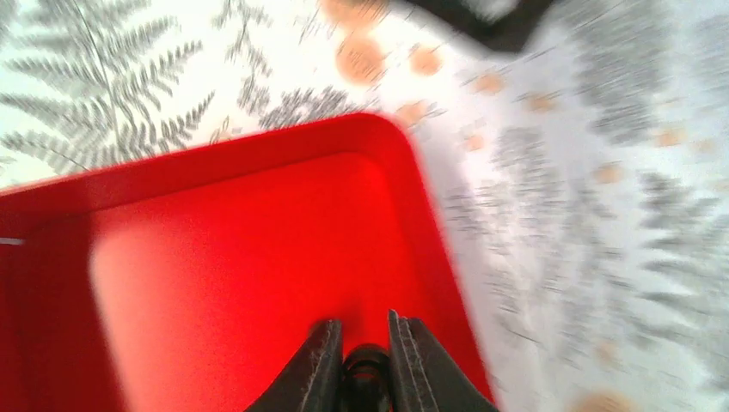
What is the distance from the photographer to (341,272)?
0.191 meters

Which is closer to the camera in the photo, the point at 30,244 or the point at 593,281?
the point at 30,244

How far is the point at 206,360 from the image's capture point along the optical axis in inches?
6.86

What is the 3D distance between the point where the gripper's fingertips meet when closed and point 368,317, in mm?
97

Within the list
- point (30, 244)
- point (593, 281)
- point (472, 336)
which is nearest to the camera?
point (472, 336)

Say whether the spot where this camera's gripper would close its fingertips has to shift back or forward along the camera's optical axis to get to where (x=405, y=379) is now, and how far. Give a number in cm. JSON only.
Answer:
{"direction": "back", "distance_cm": 3.4}

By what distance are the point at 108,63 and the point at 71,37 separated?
0.022m

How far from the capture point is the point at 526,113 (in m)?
0.229

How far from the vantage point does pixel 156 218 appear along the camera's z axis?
18.0 centimetres

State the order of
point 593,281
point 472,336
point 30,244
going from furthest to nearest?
point 593,281 → point 30,244 → point 472,336

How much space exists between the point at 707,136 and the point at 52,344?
1.320 ft

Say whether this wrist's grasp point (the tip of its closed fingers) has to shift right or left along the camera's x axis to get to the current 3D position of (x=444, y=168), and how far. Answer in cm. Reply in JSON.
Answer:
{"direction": "right", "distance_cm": 4.4}

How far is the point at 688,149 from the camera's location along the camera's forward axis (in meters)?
0.247

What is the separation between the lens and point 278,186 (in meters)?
0.193

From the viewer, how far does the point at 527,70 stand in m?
0.235

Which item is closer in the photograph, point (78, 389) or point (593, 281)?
point (78, 389)

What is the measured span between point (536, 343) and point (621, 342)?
0.056 meters

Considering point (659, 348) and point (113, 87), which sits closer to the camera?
point (113, 87)

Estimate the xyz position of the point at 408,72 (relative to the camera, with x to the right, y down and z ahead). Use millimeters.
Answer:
(25, -82, 220)

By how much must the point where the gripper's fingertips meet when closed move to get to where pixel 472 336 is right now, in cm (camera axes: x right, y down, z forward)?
(4.1, 1.7, 5.2)

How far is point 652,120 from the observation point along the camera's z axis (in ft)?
0.807

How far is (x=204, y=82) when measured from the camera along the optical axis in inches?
7.77

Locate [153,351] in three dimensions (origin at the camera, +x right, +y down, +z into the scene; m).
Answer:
(-0.100, 0.067, 0.171)

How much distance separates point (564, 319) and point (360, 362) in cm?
18.7

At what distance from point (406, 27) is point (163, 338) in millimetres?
216

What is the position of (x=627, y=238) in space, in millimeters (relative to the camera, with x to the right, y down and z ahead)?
(163, 18, 228)

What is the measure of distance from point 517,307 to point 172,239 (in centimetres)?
18.7
